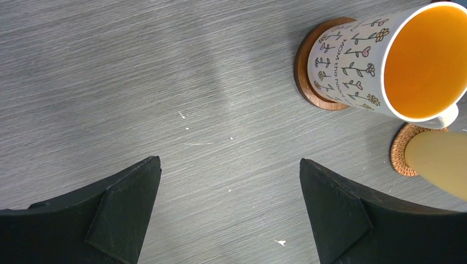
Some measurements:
The fingertips would come level with the white patterned mug @ (x=376, y=77) after a forward move of 6.3cm.
Compared with the fingertips, the white patterned mug @ (x=376, y=77) sits off to the side by 10.9cm right.
